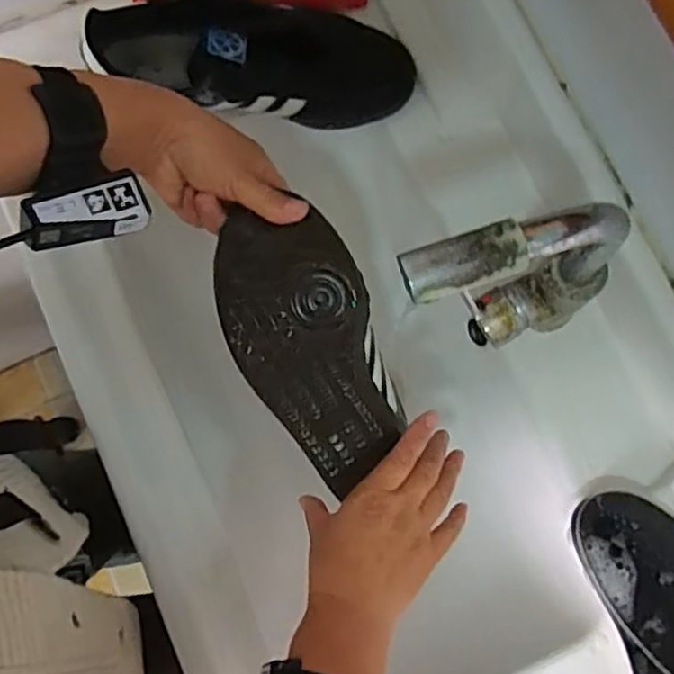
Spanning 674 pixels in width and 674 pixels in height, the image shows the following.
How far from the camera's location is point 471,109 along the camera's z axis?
666 mm

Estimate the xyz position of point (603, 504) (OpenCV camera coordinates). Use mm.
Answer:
(224, 142, 564)

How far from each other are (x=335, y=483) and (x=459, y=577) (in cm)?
18.7

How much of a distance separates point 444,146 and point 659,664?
1.606 feet

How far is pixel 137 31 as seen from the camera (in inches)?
24.90

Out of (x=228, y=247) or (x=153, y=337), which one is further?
(x=153, y=337)

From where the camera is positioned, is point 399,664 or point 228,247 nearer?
point 228,247

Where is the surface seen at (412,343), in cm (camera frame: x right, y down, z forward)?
(8.3, 0.8, 73.8)

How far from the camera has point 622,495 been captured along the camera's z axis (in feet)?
1.852

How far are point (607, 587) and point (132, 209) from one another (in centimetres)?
46.8

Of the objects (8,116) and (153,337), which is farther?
(153,337)

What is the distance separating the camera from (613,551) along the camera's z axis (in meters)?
0.559

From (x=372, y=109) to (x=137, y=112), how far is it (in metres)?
0.276

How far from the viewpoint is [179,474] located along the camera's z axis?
61.3 centimetres

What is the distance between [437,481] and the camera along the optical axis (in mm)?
510

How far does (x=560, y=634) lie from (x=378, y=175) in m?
0.459

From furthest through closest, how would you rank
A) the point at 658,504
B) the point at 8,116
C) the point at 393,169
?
1. the point at 393,169
2. the point at 658,504
3. the point at 8,116

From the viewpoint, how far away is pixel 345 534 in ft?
1.558

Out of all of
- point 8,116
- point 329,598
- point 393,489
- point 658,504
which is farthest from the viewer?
point 658,504

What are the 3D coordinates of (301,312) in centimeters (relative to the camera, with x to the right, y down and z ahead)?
(-2.7, -1.7, 50.4)

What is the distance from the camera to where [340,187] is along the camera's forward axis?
0.697m

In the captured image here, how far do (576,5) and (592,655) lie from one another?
24.75 inches

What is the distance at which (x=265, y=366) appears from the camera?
0.504 m
